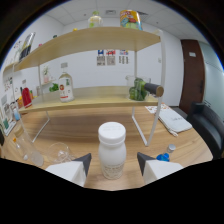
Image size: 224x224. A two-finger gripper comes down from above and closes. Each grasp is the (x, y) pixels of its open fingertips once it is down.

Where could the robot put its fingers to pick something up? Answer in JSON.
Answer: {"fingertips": [[92, 145], [132, 145]]}

